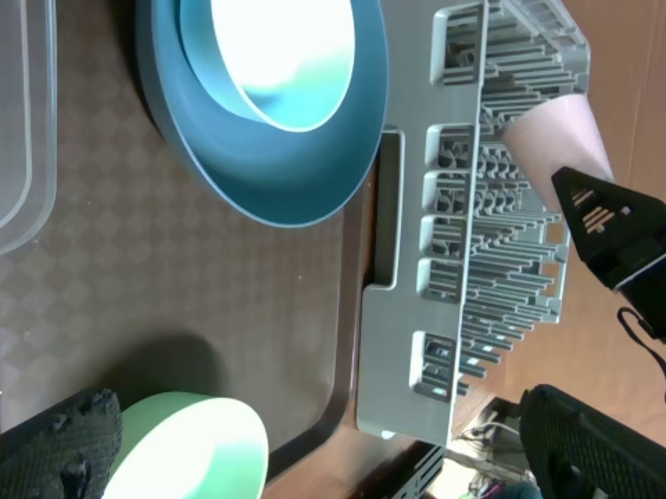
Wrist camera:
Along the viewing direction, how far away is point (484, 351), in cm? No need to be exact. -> 57 centimeters
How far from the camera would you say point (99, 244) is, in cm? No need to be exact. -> 23 centimeters
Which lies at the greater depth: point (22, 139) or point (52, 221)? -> Point (52, 221)
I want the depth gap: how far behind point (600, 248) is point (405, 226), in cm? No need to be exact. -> 8 centimeters
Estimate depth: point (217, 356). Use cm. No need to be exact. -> 31 centimeters
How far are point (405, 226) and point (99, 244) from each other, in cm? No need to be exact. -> 27 centimeters
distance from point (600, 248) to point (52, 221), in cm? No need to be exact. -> 36 centimeters
